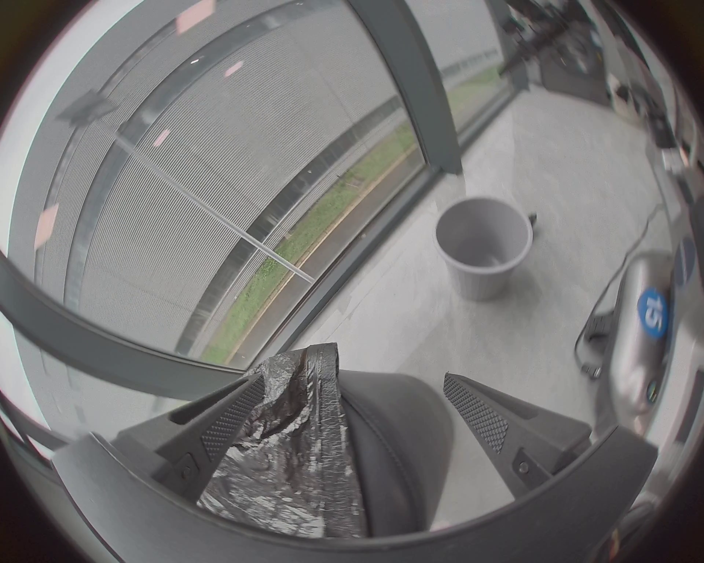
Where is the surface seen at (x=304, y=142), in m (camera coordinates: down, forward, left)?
(-0.442, 0.505, 0.151)

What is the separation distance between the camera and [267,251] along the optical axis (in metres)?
0.617

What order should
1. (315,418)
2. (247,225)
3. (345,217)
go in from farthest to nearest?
(345,217) → (247,225) → (315,418)

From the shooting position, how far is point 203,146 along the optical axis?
353 mm

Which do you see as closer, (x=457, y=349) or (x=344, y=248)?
(x=457, y=349)

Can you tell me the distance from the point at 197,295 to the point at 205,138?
0.486m

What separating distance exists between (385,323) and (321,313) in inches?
11.51

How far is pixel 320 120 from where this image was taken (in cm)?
48.9

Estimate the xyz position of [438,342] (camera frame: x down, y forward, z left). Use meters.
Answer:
(0.179, 0.528, -0.260)

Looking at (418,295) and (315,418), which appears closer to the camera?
(315,418)

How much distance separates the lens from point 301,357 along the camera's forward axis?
0.173 meters

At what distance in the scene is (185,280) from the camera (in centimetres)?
48.6

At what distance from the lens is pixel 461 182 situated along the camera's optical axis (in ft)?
2.403

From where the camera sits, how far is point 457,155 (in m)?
0.687

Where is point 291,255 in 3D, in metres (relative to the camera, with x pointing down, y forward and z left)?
(-0.104, 0.685, 0.225)

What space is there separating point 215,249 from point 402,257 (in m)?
0.660

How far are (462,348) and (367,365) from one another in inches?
12.09

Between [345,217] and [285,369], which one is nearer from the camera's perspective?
[285,369]

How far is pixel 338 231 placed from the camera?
75.6 cm

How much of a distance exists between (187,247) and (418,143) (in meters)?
1.014

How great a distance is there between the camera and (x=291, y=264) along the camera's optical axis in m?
0.700

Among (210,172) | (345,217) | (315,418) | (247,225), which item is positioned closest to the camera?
(315,418)

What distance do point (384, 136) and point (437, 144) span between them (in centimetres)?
24.4
